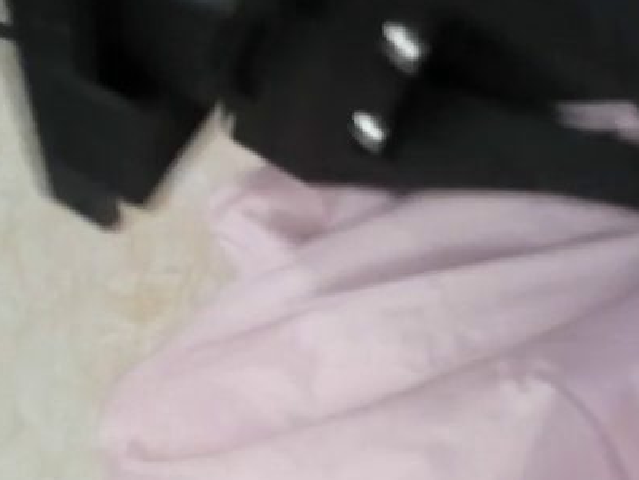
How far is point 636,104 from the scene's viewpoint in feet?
0.33

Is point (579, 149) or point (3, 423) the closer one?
point (579, 149)

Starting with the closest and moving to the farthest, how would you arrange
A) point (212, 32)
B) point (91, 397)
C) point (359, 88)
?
point (212, 32) → point (359, 88) → point (91, 397)

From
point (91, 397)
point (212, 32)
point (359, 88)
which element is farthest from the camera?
point (91, 397)

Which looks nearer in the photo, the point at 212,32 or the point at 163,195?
the point at 212,32

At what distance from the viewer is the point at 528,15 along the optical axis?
0.09m

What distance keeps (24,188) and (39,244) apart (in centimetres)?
2.9

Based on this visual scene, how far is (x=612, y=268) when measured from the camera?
117 mm

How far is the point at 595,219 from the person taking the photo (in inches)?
4.76

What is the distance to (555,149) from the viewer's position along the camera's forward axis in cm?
11.9

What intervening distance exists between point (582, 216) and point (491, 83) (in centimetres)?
2.5

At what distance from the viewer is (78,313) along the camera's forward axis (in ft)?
0.85

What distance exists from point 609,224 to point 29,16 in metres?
0.09

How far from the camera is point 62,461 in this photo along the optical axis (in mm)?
240

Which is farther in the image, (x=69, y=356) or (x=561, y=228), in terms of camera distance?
(x=69, y=356)

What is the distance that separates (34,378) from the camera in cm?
25.9

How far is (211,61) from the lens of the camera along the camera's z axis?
8.2cm

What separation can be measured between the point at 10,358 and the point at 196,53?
0.22 metres

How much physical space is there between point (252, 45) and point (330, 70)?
11mm

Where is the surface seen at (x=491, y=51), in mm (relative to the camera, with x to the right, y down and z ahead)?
(27, -29, 122)

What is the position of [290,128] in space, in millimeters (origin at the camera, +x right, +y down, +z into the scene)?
(-4, -17, 121)

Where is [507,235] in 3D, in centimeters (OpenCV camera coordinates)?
(2.9, -0.1, 12.5)

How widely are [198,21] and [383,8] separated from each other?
0.03 meters
